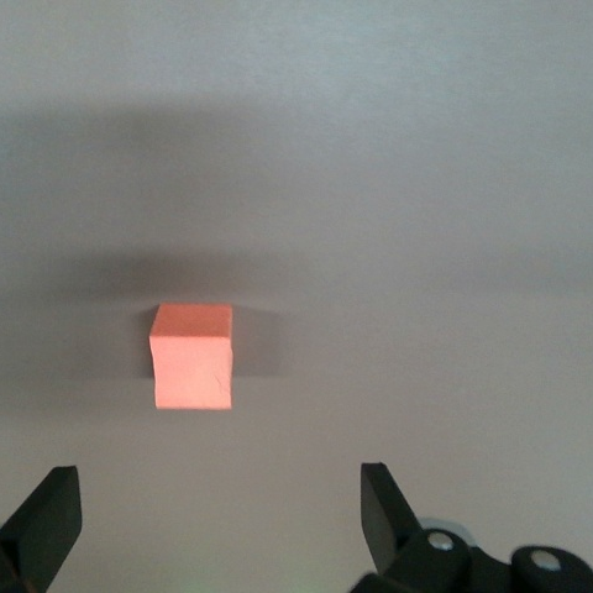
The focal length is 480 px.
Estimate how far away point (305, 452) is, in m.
0.473
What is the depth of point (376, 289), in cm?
40.5
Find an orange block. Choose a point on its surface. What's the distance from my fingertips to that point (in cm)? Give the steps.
Where the fingertips would meet: pixel (221, 472), depth: about 16.4 cm
Orange block: pixel (190, 334), depth: about 36.5 cm
Forward = object depth - fingertip depth = 36.5 - 16.4 = 20.1 cm
Right of the fingertips: about -3.6 cm
Down from the fingertips: about -3.3 cm
Distance = sqrt(forward^2 + right^2 + down^2) = sqrt(20.1^2 + (-3.6)^2 + (-3.3)^2) = 20.7 cm
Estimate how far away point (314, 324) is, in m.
0.418
